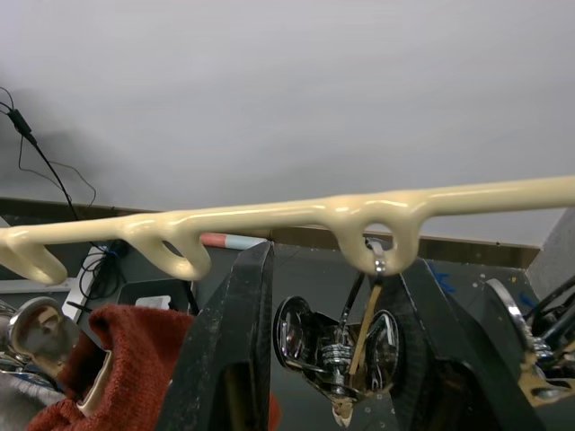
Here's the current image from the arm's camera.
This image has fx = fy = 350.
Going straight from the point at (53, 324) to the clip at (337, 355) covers 0.084 meters.
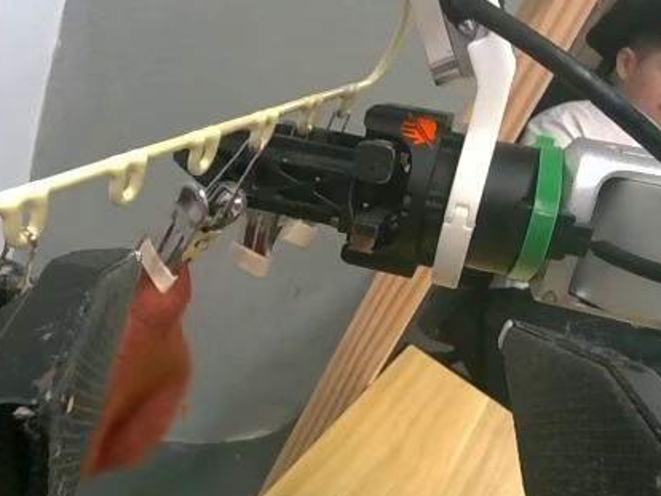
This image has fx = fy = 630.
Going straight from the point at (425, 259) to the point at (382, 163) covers 0.040 meters.
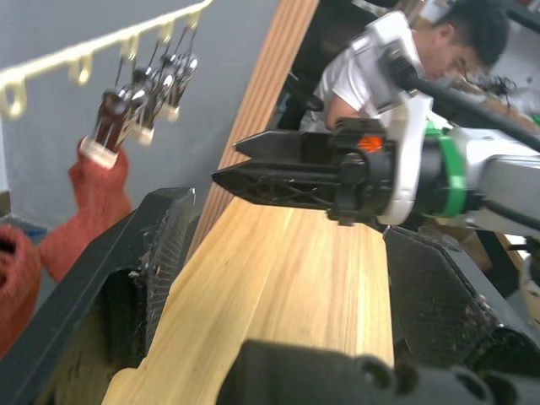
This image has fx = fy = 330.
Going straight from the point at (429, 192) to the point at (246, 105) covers 0.358 meters.
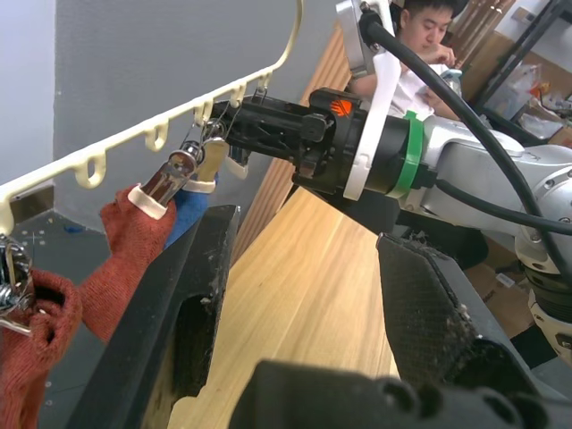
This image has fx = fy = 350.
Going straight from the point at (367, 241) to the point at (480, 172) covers 0.457 meters.
